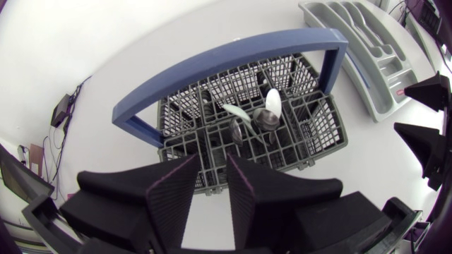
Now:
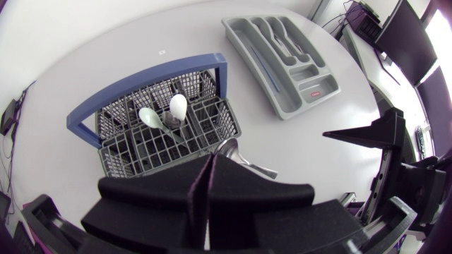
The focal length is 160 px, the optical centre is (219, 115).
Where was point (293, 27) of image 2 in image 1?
[369, 14]
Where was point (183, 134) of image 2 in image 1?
[277, 139]
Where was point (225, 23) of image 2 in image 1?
[303, 7]
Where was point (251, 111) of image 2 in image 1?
[343, 110]
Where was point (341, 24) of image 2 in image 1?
[404, 12]
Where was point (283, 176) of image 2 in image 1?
[369, 190]
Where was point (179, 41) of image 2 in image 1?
[254, 28]
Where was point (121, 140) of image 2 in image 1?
[190, 140]
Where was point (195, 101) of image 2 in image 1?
[293, 95]
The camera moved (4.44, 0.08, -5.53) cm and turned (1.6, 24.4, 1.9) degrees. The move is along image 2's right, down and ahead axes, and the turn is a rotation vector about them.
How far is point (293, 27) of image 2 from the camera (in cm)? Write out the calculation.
Same point in image 1: (369, 14)
Lens distortion: too large to triangulate
Estimated depth ≈ 49.5 cm
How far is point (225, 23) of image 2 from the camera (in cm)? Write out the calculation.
Same point in image 1: (303, 7)
Lens distortion: too large to triangulate
Estimated depth ≈ 43.0 cm
